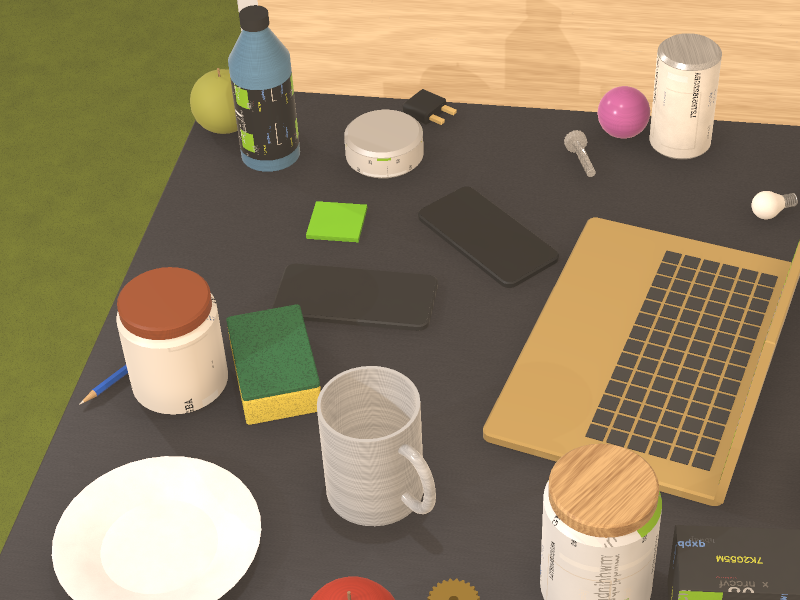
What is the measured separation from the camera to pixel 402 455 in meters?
1.226

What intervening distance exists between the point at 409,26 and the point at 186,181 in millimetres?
470

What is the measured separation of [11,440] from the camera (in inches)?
102.91

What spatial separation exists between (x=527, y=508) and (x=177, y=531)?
0.975 ft

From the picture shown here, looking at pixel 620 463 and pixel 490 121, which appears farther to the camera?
pixel 490 121

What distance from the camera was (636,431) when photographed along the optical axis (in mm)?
1322

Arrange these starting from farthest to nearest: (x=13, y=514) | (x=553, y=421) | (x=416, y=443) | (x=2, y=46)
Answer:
(x=2, y=46)
(x=13, y=514)
(x=553, y=421)
(x=416, y=443)

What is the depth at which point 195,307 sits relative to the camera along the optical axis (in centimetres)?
131.8

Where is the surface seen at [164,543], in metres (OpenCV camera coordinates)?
(-0.198, 0.204, 1.264)

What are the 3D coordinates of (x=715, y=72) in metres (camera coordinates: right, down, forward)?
(0.325, -0.234, 1.552)

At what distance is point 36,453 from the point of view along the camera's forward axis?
259.0 cm

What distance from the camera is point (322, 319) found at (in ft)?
4.768

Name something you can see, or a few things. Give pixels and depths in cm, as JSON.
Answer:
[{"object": "bottle", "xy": [263, 94], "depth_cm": 156.5}, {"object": "mug", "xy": [378, 464], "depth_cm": 122.0}]

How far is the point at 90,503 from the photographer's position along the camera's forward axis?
4.218 ft

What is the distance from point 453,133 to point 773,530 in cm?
66.6

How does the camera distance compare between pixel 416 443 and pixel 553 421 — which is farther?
pixel 553 421

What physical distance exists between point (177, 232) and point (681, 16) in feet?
2.365

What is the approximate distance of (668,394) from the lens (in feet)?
4.443
